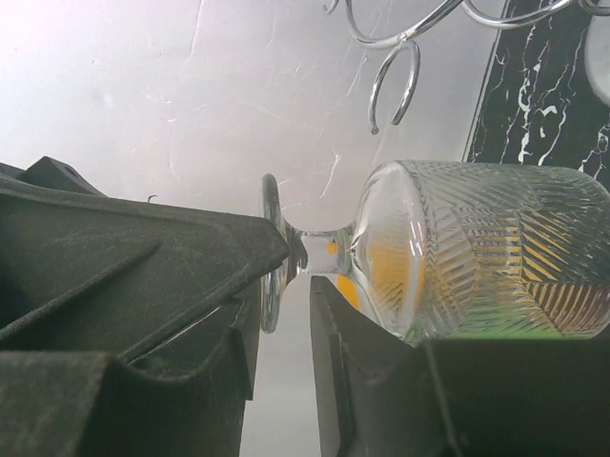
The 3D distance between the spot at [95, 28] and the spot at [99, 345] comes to 41.3 cm.
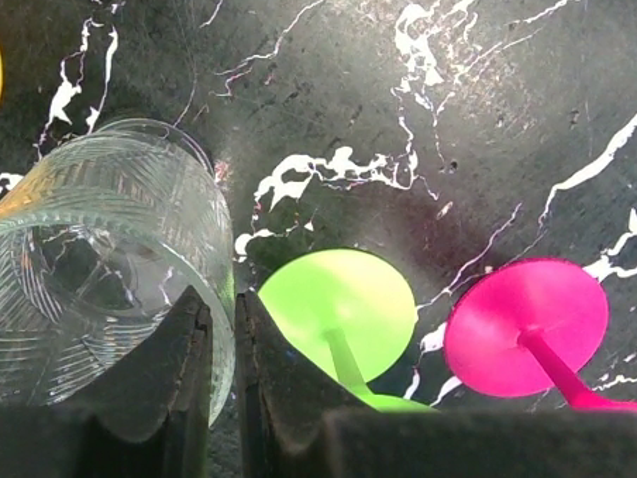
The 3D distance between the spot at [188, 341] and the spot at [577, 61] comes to 20.3 cm.
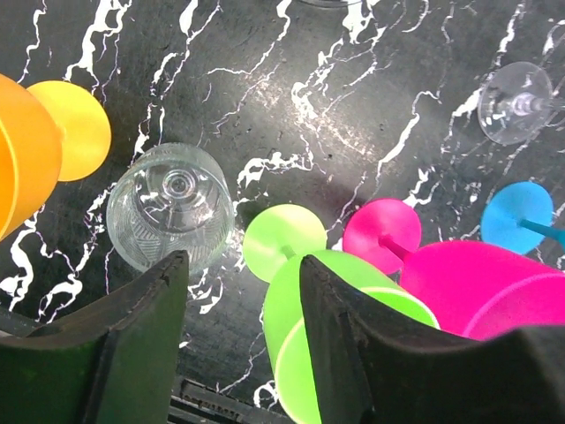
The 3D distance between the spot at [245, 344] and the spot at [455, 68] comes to 30.3 cm.
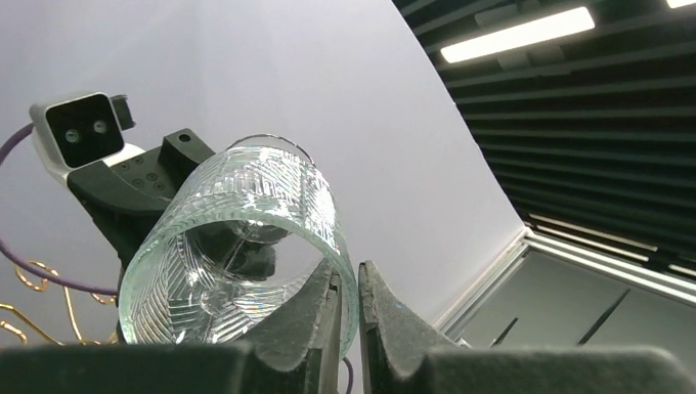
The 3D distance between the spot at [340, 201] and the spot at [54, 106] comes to 56.0 cm.
